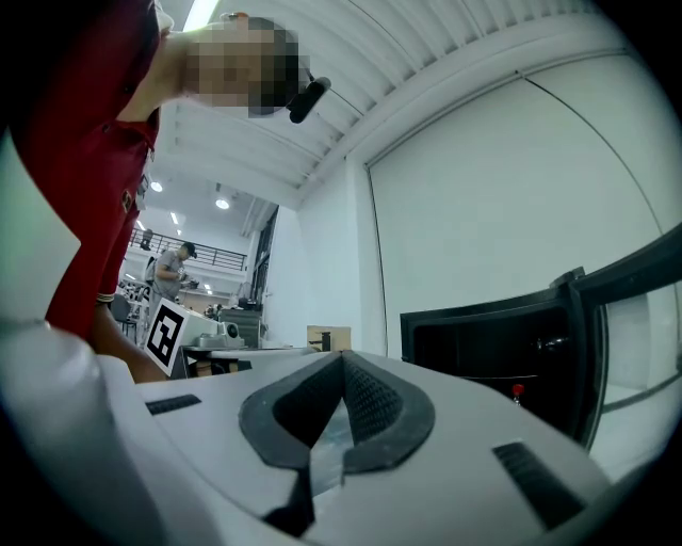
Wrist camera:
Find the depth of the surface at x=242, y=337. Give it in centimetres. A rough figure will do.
It's about 164 cm away.

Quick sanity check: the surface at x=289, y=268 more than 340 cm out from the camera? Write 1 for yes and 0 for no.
0

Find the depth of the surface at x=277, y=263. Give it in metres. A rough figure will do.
Looks like 2.60 m.

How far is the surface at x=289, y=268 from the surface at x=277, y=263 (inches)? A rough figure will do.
Around 24 in.

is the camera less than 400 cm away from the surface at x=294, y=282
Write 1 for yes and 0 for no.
1

